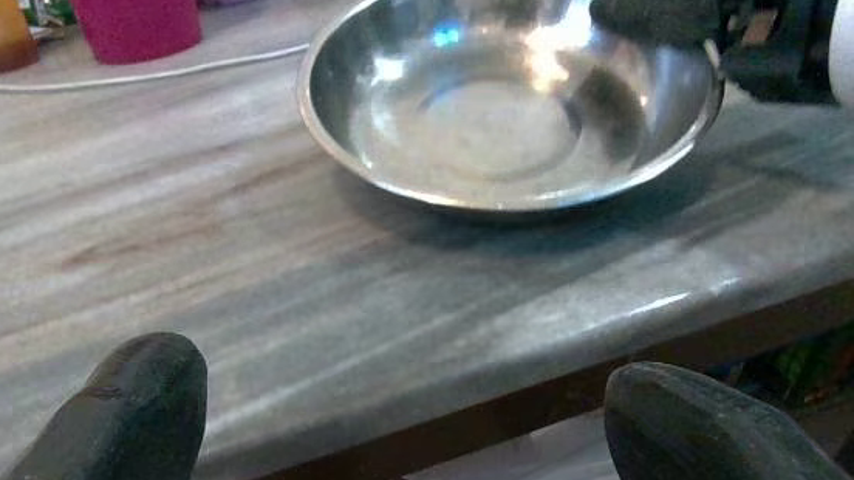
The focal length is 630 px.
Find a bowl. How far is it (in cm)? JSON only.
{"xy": [471, 89], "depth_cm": 28.8}
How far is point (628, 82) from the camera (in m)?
0.260
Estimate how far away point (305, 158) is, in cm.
27.5
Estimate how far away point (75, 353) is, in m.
0.195
